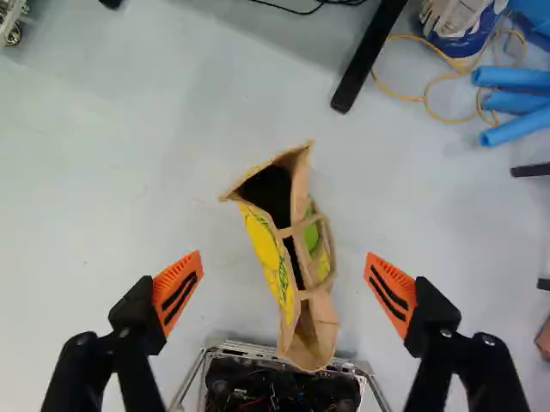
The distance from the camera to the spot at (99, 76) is 0.654 metres.
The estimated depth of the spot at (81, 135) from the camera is 0.665 metres.
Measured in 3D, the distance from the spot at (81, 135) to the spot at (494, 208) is 1.410 metres.
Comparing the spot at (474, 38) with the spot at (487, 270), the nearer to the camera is the spot at (474, 38).
